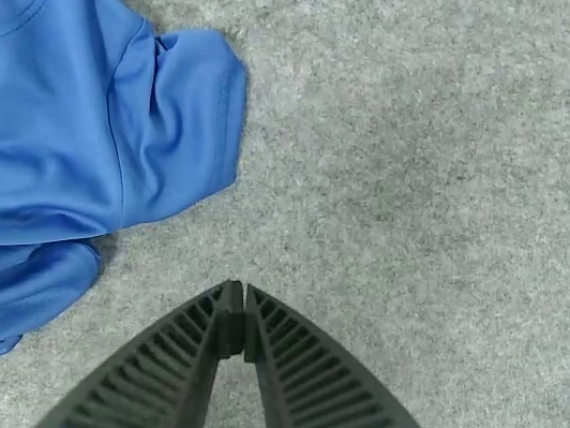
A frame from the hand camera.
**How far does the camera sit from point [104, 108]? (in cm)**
23.8 cm

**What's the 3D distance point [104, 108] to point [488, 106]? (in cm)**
21.0 cm

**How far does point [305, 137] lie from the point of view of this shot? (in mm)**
272 mm

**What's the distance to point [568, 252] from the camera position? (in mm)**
286 mm

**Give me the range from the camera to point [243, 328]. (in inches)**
4.9 in

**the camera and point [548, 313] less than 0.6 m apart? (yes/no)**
yes

